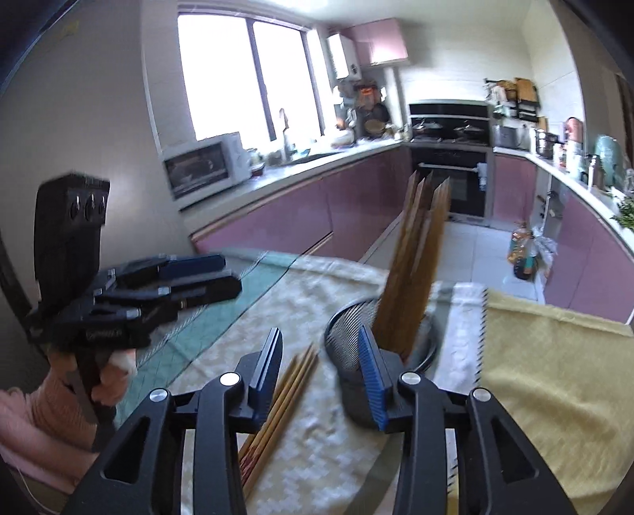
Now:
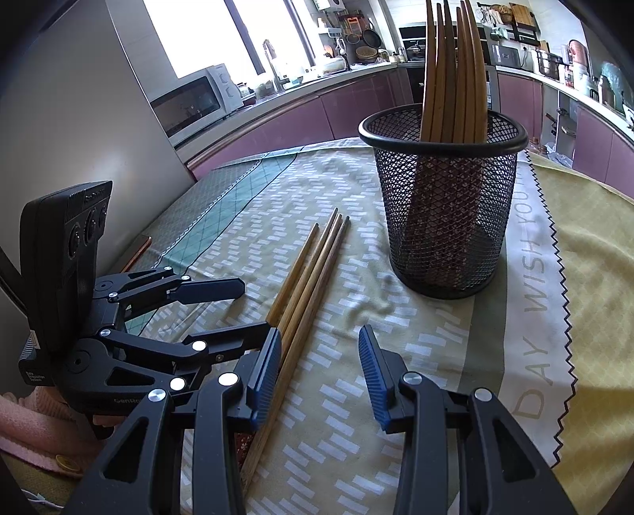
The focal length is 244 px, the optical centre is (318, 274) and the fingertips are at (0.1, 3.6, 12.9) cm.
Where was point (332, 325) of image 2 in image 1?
[295, 434]
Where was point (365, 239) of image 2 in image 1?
[326, 377]
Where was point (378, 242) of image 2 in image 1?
[335, 381]
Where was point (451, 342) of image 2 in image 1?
[364, 458]
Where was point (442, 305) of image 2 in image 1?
[367, 433]
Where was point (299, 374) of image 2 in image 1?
[271, 460]
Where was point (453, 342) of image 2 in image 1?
[365, 459]
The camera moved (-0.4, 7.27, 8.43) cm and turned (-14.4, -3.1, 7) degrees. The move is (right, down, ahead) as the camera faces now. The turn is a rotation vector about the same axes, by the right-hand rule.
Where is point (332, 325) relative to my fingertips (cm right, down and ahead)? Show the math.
In image 1: (295, 434)
Lens distortion: too large to triangulate
Depth ≈ 15.3 cm
Right of the camera = (x − centre x) × depth ÷ focal length = (332 − 318) × 15.3 ÷ 244 = 0.9 cm
Down from the camera = (y − centre y) × depth ÷ focal length = (325 − 274) × 15.3 ÷ 244 = 3.2 cm
From the fingertips = (right, down, depth) − fingertips = (0.9, 3.2, 15.3) − (0.1, 3.6, 12.9) = (0.8, -0.4, 2.4) cm
Between the fingers? no
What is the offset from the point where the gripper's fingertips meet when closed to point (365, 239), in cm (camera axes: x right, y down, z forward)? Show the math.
In image 1: (326, 377)
Lens distortion: too large to triangulate
Depth ≈ 19.4 cm
Right of the camera ≈ 3.9 cm
Down from the camera ≈ -2.8 cm
From the fingertips = (right, down, depth) − fingertips = (3.9, -2.8, 19.4) − (0.1, 3.6, 12.9) = (3.8, -6.4, 6.5) cm
Between the fingers? no
